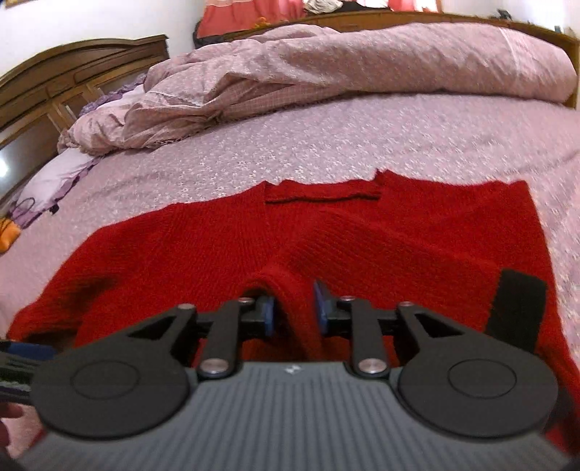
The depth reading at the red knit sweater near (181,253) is 9.9 in.
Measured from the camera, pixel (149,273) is 9.4 in away.
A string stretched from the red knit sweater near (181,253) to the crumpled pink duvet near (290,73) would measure 18.7 in.
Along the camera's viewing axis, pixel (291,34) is 34.0 in out.
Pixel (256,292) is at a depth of 4.6 in.
